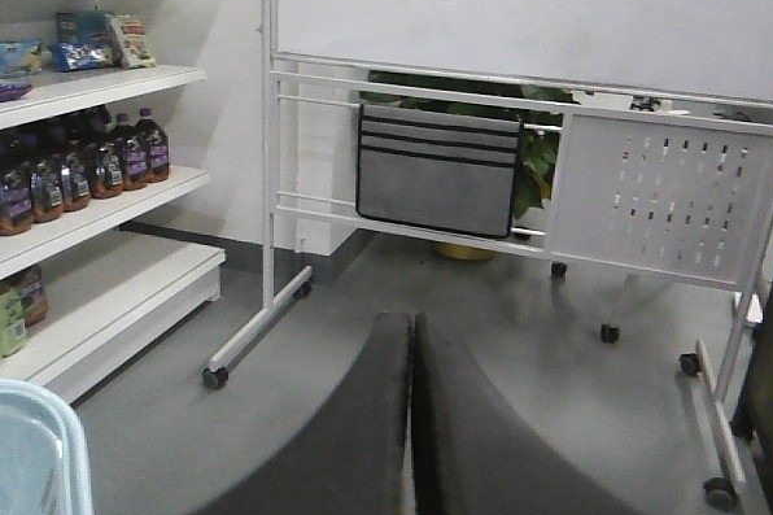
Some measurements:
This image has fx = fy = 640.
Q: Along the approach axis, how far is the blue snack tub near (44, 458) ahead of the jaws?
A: 17.7 cm
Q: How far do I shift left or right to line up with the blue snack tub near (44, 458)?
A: 19.7 cm to the left
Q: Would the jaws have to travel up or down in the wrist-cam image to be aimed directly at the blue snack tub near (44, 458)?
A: Down
